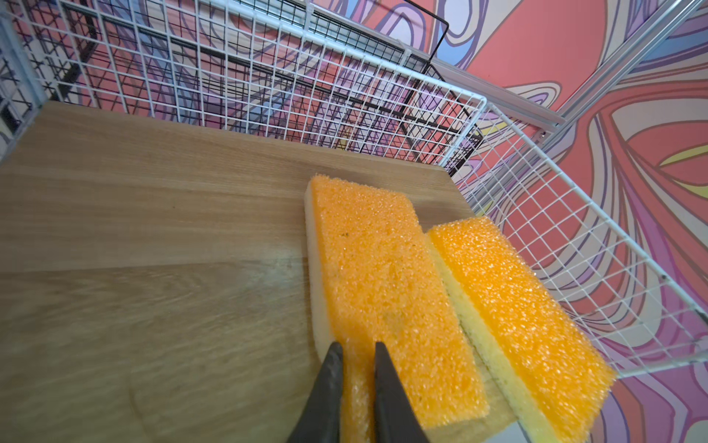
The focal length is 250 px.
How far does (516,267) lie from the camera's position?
0.169 m

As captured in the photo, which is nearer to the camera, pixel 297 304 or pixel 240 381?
pixel 240 381

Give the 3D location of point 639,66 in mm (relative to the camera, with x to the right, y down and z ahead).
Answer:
(528, -263, 462)

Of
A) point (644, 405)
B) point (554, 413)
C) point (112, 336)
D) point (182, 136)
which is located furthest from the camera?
point (644, 405)

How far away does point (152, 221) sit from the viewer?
0.372 ft

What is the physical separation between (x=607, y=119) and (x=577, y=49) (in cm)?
15.3

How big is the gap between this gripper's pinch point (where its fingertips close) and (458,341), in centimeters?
5.4

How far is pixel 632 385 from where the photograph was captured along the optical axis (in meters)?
0.457

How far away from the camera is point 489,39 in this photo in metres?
0.399

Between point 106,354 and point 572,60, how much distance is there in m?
0.697

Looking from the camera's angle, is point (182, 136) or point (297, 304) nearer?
point (297, 304)

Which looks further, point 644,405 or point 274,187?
point 644,405

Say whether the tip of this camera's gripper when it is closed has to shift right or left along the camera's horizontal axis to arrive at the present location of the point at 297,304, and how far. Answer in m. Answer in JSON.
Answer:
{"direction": "left", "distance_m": 0.027}

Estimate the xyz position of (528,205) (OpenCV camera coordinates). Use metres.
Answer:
(0.435, -0.029, 0.625)

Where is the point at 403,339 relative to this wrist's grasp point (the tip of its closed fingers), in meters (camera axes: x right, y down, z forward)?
(0.021, -0.003, 0.011)

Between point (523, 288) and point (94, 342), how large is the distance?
8.17 inches

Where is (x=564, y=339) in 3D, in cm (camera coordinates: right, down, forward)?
(11.9, 6.5, 14.3)

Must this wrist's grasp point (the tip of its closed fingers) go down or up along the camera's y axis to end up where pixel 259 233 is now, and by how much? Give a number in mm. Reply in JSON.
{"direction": "up", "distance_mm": 43}

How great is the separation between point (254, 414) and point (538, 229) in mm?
707

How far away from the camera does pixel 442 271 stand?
155 mm

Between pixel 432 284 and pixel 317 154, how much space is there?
0.405ft

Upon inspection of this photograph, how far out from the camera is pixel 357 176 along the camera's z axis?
197 mm

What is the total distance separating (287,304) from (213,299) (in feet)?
0.100

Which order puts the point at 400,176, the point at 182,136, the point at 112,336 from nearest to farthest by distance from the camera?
the point at 112,336, the point at 182,136, the point at 400,176

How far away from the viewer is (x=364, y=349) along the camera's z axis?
0.311 feet

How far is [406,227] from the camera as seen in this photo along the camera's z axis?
0.149 m

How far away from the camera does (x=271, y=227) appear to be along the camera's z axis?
13.6 centimetres
